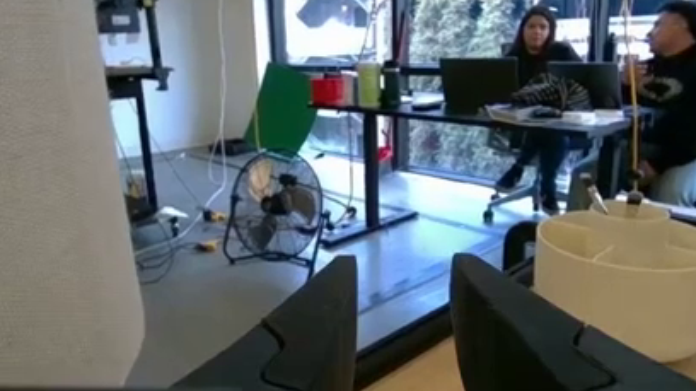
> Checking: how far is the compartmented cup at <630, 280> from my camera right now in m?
Around 0.41m
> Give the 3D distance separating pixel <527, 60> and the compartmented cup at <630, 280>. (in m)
Around 2.31m
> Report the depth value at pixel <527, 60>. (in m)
Around 2.53m
